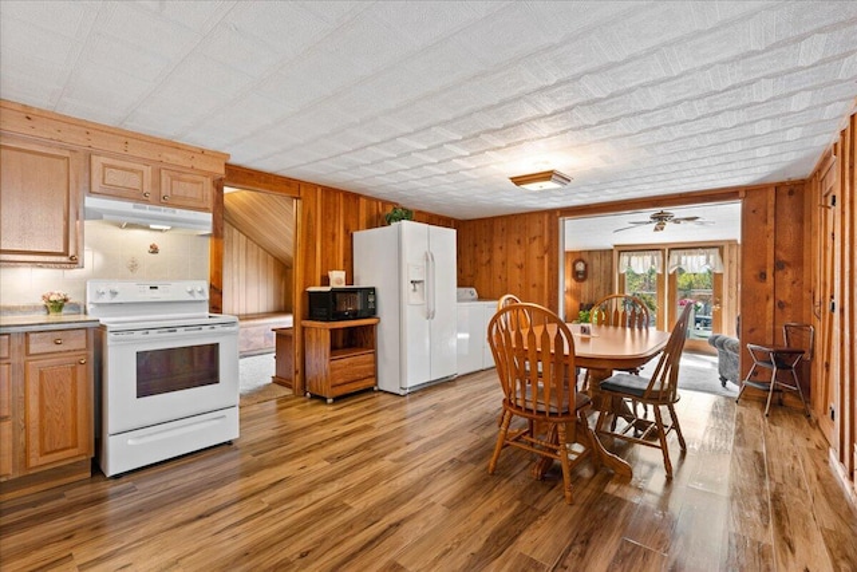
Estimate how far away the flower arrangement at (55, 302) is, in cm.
264.8
